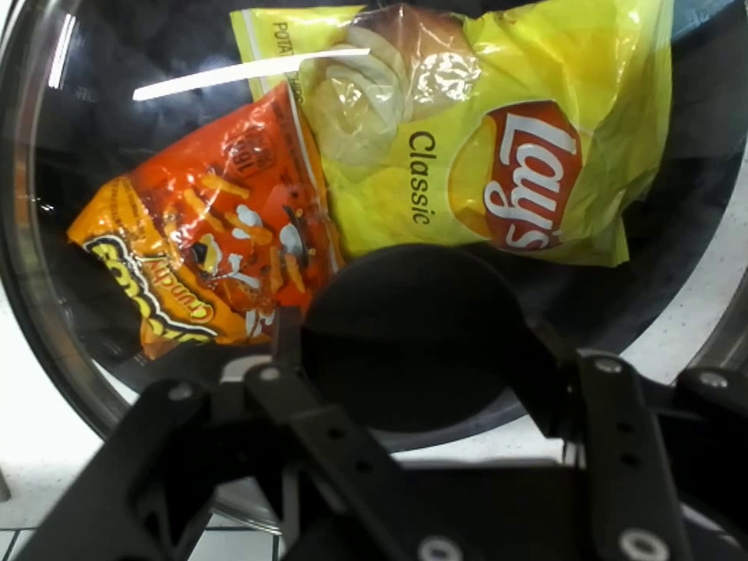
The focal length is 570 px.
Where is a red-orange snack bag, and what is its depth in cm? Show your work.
Pixel: (208, 228)
Edges: (127, 296), (323, 180)
Span in pixels = √((323 - 127)² + (296 - 180)²) = 228 px
True span ≈ 9.4 cm
Distance = focal length · true span / span in pixels = 570 · 9.4 / 228 = 23.5 cm
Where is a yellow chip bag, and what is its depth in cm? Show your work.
Pixel: (488, 118)
Edges: (314, 132), (666, 132)
Span in pixels = 666 - 314 = 352 px
True span ≈ 13.1 cm
Distance = focal length · true span / span in pixels = 570 · 13.1 / 352 = 21.2 cm
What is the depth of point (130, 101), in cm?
24.1
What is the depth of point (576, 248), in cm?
23.6
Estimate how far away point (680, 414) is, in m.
0.111
